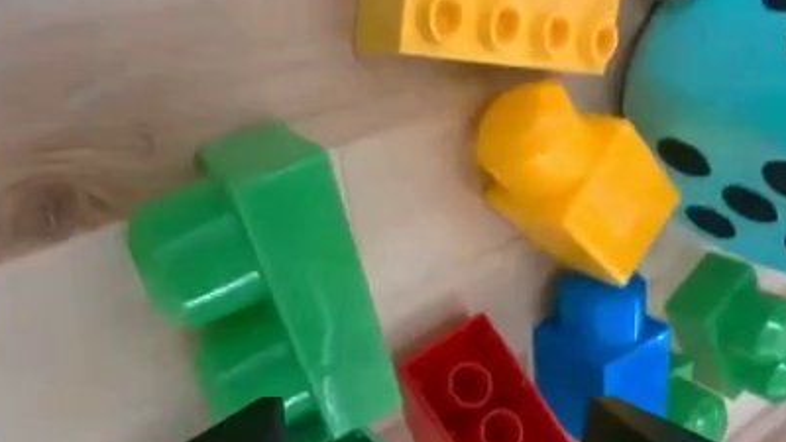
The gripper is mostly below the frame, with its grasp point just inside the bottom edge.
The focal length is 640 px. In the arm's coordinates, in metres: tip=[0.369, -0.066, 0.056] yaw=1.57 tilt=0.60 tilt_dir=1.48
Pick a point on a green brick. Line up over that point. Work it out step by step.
Green brick: pixel (270, 279)
Going straight down, the gripper lands at: (346, 356)
Offset right in the image ≈ -0.015 m
Offset up in the image ≈ 0.020 m
Image right, in the arm's axes = (cos(yaw), sin(yaw)) = (cos(1.57), sin(1.57)) = (0.001, 1.000)
Image up, in the arm's axes = (-sin(yaw), cos(yaw)) = (-1.000, 0.001)
Move = offset right · image right + offset up · image up = -0.015 · (0.001, 1.000) + 0.020 · (-1.000, 0.001) = (-0.020, -0.015) m
Target = tip + move = (0.369, -0.066) + (-0.020, -0.015) = (0.349, -0.081) m
Distance to move = √((-0.020)² + (-0.015)²) = 0.025 m
Lined up before moving (within 0.02 m)? 0.025 ≥ 0.02, so no
